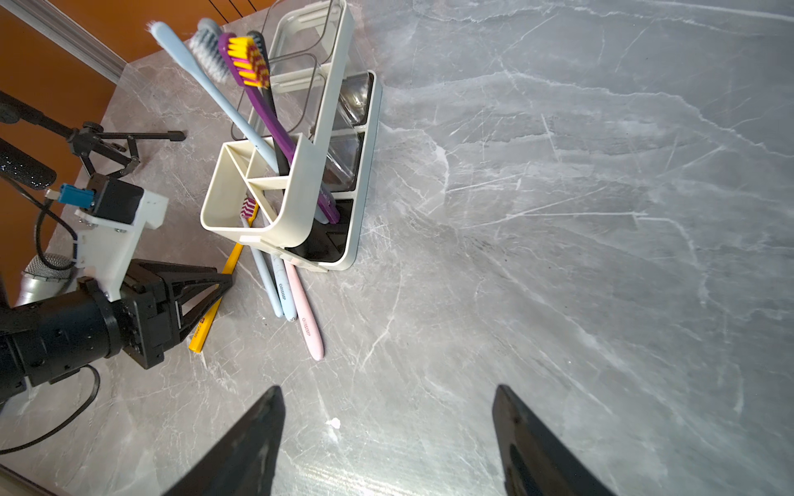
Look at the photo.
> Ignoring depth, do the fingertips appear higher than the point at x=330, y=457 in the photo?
yes
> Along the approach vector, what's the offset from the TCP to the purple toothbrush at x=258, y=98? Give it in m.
about 0.117 metres
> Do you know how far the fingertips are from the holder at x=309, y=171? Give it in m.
about 0.166 metres
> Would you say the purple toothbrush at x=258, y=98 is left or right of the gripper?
left
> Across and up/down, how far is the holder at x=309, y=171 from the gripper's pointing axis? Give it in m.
left 0.062 metres, up 0.038 metres
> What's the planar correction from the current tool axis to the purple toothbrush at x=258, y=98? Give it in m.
left 0.078 metres, up 0.085 metres
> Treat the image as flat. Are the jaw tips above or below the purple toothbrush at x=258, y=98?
below
